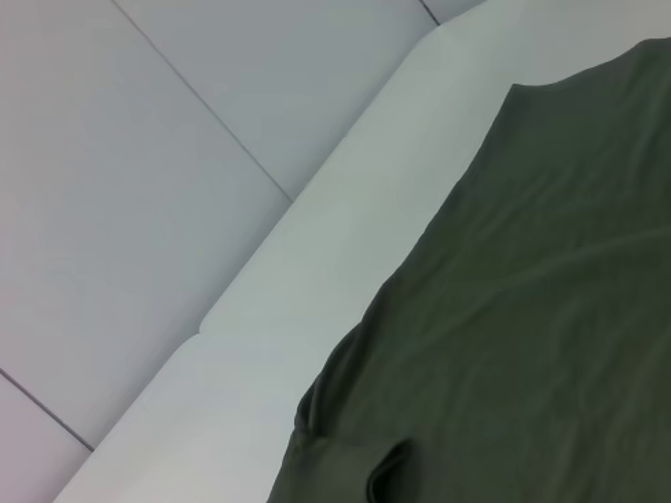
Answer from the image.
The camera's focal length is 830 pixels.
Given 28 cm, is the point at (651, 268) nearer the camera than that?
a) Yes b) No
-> b) No
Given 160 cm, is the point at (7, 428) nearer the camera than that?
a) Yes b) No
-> a) Yes
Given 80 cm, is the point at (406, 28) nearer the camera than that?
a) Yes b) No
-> b) No
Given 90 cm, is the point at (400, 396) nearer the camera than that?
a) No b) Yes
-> b) Yes
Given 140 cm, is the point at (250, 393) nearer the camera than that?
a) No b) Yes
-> b) Yes
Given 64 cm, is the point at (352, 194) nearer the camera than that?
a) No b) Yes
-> a) No
